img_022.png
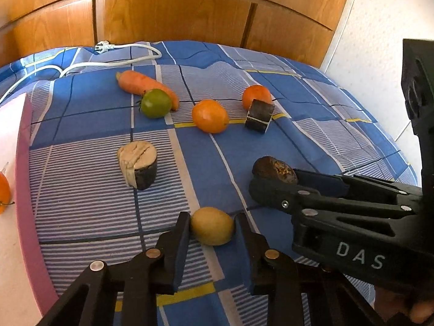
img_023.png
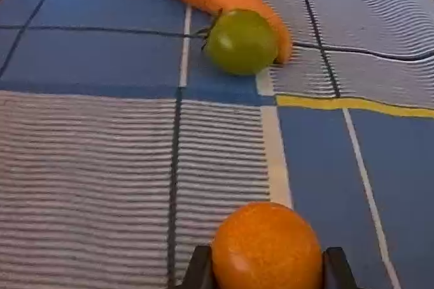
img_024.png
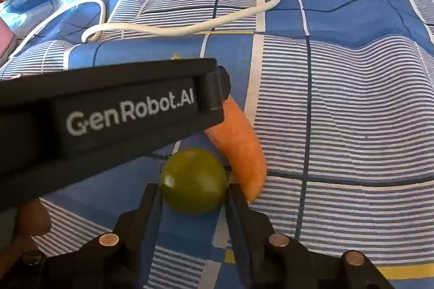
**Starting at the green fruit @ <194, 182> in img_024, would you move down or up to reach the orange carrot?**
up

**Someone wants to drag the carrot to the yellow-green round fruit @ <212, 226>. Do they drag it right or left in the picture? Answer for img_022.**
right

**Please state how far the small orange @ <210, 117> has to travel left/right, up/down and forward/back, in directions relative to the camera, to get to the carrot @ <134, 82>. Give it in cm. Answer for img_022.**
left: 10 cm, up: 6 cm, forward: 3 cm

